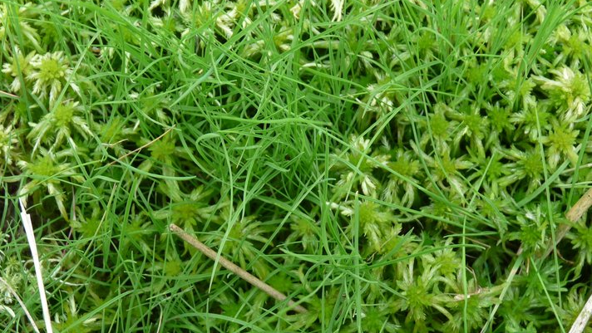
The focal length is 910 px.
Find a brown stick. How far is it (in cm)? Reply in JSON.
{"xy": [234, 267], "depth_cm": 28.4}
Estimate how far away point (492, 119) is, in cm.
29.8
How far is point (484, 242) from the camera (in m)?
0.290
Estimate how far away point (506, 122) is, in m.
0.297
